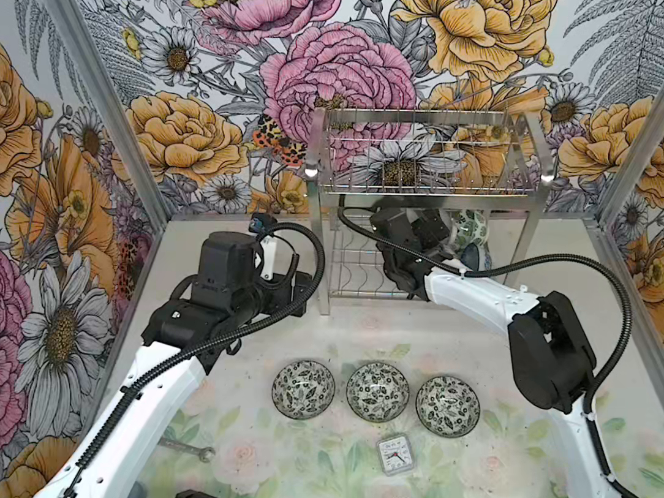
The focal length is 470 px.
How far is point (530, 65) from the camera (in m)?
0.962
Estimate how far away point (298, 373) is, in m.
0.911
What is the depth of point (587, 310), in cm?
105.5
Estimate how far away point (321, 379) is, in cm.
90.9
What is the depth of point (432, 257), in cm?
75.3
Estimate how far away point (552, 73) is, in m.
0.974
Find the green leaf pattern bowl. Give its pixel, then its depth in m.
(467, 225), 1.141 m
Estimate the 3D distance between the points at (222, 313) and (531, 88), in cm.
82.4
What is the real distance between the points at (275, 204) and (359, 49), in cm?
47.2
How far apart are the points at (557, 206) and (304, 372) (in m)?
0.825
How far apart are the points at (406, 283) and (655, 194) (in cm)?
71.4
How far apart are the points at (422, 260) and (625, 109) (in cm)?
66.9
